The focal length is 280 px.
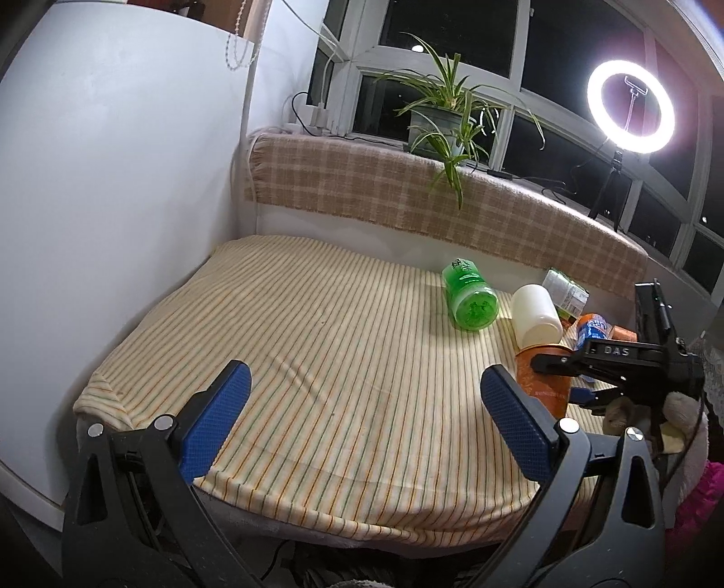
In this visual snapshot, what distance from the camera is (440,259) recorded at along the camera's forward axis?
523mm

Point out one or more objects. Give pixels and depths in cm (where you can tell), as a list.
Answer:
- white wall (113, 203)
- ring light (630, 107)
- potted plant (438, 122)
- cup (540, 379): 21.3 cm
- plaid-covered backrest (407, 198): 47.2 cm

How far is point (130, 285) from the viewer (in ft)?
0.935

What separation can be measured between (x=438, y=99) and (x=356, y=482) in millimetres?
647

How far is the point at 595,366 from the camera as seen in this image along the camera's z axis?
161 millimetres

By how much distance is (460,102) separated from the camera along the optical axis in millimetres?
477

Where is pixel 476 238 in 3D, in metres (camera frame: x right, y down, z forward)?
(0.214, -0.093, 0.486)

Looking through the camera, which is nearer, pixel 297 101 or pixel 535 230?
pixel 535 230

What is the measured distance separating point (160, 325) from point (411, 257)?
0.441m

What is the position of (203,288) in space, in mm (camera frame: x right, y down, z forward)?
(-222, 1, 346)

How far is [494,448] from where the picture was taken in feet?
0.694

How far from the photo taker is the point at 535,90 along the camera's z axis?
33.57 inches

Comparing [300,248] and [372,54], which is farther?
[372,54]

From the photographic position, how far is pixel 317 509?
15.3cm

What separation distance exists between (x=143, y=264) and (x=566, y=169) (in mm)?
1624

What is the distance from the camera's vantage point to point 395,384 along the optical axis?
0.894 ft

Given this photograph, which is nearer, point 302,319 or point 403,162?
point 302,319
